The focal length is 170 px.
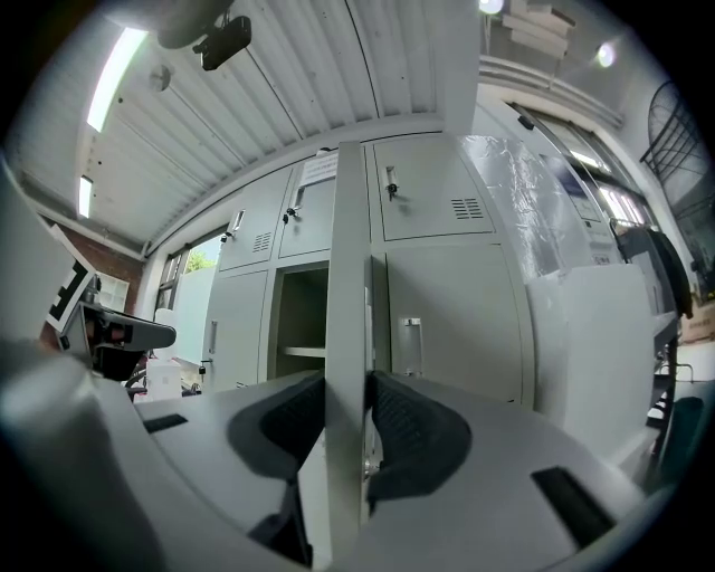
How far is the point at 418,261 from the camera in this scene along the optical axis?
33.4 centimetres

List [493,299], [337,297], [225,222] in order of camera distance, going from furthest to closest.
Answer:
[225,222] > [493,299] > [337,297]

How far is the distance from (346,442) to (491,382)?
1.003 ft

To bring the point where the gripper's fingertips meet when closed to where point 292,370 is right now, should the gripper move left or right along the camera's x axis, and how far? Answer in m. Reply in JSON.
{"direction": "left", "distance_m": 0.172}

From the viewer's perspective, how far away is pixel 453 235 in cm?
33.0

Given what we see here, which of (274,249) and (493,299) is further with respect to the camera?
(274,249)

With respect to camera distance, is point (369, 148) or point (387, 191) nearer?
point (387, 191)

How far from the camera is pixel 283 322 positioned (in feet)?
1.42

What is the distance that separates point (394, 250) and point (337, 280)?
27.7 cm

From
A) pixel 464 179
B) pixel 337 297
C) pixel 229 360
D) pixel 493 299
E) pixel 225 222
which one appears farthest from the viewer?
pixel 225 222

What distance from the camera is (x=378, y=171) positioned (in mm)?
438

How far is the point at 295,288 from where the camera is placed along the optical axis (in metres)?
0.49

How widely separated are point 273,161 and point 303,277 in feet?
4.89

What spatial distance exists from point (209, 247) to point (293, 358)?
2.66m

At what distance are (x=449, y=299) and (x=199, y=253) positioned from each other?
324.1cm

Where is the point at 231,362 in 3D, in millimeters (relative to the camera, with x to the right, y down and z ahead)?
(-349, 211, 391)

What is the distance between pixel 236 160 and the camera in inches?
51.22

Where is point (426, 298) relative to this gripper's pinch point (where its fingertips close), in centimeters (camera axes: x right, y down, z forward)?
(14.3, -3.2, 20.4)

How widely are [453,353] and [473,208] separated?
33.2 centimetres

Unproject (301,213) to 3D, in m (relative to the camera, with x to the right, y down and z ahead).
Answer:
(-0.162, -0.221, 0.466)

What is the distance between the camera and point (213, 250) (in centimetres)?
195.0

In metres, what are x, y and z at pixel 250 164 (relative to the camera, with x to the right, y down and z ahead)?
(-1.114, -1.312, 1.387)

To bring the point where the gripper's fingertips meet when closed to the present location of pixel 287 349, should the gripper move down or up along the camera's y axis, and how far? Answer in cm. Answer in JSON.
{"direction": "down", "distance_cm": 10.6}

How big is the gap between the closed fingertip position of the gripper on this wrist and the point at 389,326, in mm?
223

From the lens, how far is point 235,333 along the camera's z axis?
0.41m

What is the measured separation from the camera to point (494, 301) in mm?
272

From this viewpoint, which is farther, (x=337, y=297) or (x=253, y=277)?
(x=253, y=277)
